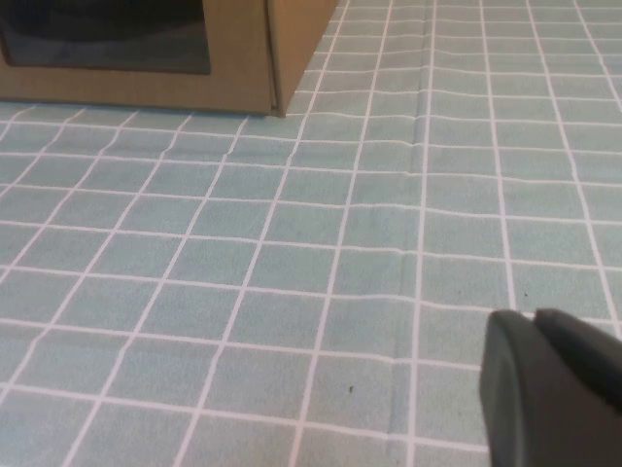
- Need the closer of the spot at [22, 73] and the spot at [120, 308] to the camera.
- the spot at [120, 308]
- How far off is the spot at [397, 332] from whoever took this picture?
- 30.1 cm
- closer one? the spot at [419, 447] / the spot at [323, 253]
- the spot at [419, 447]
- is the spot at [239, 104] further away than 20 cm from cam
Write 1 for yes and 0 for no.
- 1
